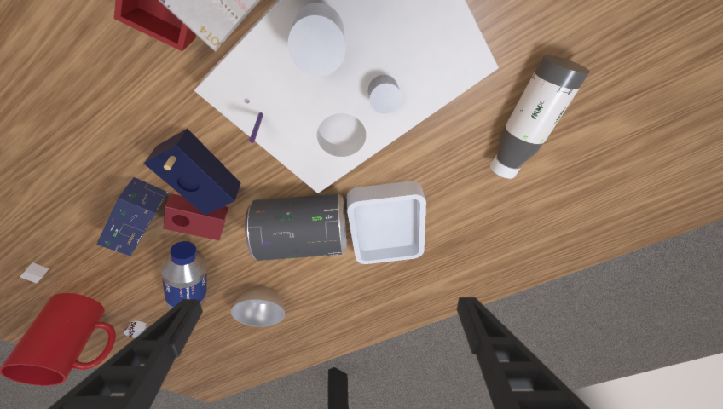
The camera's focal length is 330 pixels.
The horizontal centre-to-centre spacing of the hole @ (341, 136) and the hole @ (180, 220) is 0.23 m.
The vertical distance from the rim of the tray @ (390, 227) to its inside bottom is 0.02 m.
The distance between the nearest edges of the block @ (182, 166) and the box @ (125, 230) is 0.04 m.
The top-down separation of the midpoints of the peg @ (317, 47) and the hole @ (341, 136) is 0.10 m.
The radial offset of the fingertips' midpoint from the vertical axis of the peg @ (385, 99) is 0.05 m.
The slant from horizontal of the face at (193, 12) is 0°.
